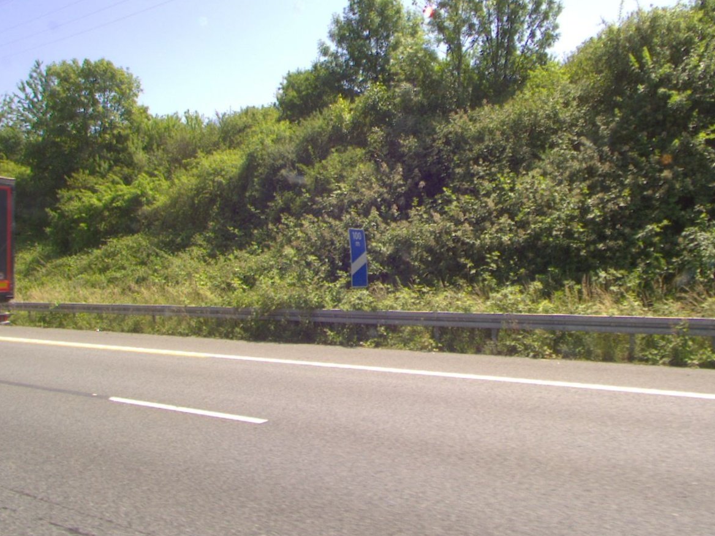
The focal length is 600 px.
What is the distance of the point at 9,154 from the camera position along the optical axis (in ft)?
126

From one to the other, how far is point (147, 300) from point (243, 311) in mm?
4585

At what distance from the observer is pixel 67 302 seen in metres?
20.4

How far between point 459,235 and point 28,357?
33.9ft

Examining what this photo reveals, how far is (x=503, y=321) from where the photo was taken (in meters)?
12.5

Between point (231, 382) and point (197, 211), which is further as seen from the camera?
point (197, 211)

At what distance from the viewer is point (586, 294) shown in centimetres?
1236

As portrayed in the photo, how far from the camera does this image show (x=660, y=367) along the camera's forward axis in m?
10.3

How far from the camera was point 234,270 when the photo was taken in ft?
64.3

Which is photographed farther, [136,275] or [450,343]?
[136,275]

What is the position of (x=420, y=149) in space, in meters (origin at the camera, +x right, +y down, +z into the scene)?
(2.10, -3.81, 20.18)

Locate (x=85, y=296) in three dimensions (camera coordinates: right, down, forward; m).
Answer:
(-10.07, 1.01, 22.18)

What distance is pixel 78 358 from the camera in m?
11.6

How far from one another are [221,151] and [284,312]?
15.1 metres

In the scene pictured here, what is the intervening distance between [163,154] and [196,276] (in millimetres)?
14732

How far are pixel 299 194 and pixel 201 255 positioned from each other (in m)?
4.46

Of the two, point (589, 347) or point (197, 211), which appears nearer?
point (589, 347)

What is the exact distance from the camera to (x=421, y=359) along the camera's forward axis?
1147 centimetres

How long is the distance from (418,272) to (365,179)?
493 centimetres

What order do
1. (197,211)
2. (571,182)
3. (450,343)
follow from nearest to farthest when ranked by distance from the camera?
1. (450,343)
2. (571,182)
3. (197,211)

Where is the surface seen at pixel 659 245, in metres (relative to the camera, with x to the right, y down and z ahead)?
(6.85, -0.49, 13.72)

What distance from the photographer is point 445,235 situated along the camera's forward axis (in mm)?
16268

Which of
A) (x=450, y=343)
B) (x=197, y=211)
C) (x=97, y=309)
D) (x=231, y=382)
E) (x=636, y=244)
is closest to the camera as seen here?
(x=231, y=382)
